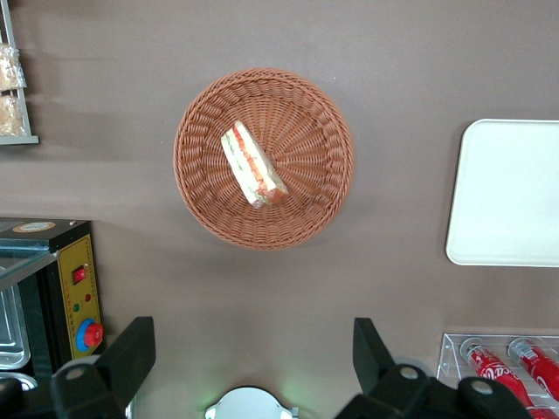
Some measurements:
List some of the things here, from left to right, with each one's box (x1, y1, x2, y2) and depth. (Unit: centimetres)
black yellow toaster machine: [0, 217, 103, 383], 54.2 cm
brown wicker basket: [174, 68, 354, 250], 58.3 cm
plastic wrapped bread: [221, 120, 288, 208], 49.6 cm
clear plastic bin: [437, 333, 559, 414], 69.8 cm
white rectangular tray: [446, 120, 559, 267], 62.0 cm
red soda bottle: [460, 338, 557, 419], 60.7 cm
red soda bottle: [507, 338, 559, 401], 61.3 cm

